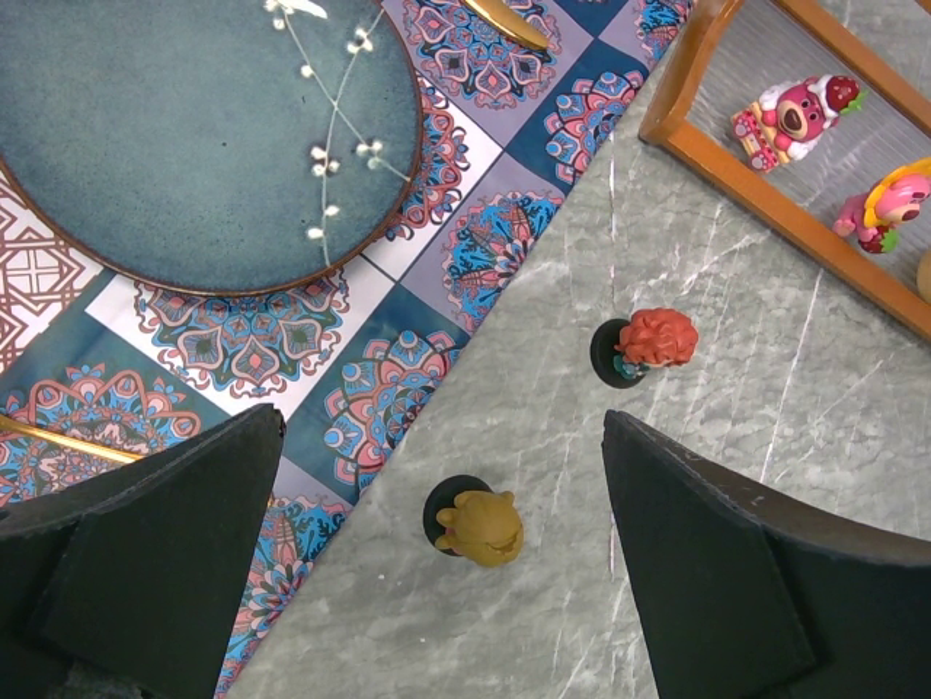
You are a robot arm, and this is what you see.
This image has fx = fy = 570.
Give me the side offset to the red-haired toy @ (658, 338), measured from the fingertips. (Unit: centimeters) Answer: Right: 11.8 cm.
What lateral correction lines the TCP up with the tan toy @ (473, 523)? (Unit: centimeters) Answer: Right: 1.1 cm.
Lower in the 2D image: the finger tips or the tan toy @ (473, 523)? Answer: The tan toy @ (473, 523).
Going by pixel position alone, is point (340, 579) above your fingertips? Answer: No.
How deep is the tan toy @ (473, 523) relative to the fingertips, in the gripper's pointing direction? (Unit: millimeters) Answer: 37 mm.
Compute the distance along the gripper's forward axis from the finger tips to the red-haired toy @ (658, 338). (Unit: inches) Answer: 5.5 in.
